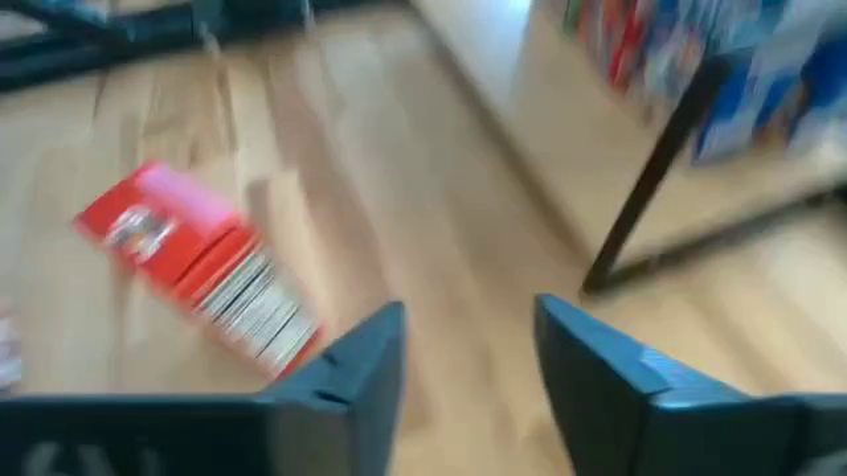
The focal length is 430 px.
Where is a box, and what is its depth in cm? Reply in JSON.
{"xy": [168, 230], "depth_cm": 17.6}
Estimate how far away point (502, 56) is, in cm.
35.5
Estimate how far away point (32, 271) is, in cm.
31.3
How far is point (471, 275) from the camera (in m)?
0.294
